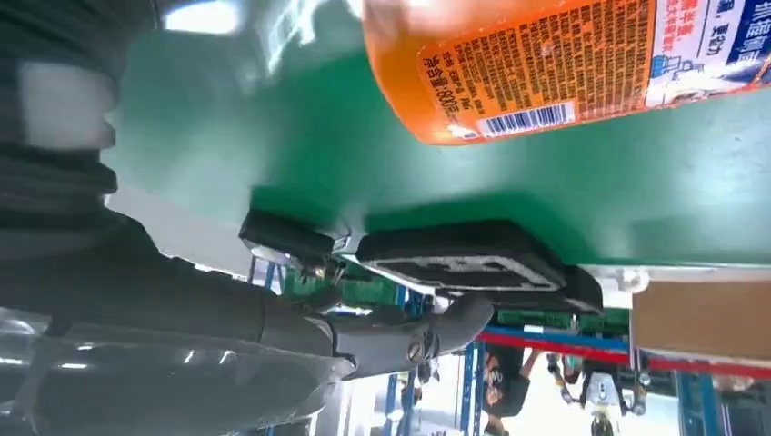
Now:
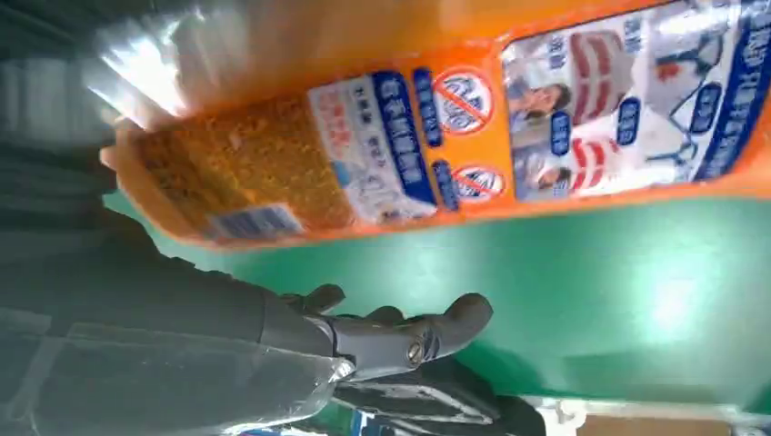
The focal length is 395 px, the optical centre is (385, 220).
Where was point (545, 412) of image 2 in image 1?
[604, 281]
